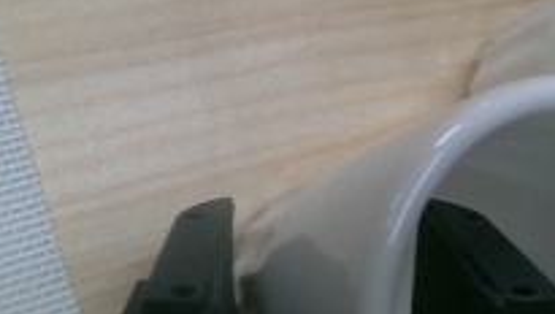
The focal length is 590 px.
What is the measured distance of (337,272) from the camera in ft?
0.219

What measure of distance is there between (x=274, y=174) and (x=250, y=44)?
30mm

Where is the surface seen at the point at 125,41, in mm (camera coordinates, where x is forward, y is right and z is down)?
(125, -32, -24)

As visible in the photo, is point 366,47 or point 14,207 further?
point 366,47

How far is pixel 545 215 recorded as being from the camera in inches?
4.04

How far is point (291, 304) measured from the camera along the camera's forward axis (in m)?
0.081

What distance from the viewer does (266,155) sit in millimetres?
131

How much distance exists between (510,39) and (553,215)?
5.3cm

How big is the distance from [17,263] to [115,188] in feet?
0.077

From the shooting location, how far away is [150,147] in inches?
4.83

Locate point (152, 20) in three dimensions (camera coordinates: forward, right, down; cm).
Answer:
(12.8, -2.7, -2.9)

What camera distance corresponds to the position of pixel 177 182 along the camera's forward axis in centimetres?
12.3

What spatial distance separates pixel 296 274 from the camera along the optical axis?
0.264 ft

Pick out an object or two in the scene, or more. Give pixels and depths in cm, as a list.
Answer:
- white cup (309, 280): 7.5 cm

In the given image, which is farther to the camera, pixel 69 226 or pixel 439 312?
pixel 69 226

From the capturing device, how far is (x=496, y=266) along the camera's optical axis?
0.075 m

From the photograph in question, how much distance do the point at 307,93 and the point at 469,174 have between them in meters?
0.048
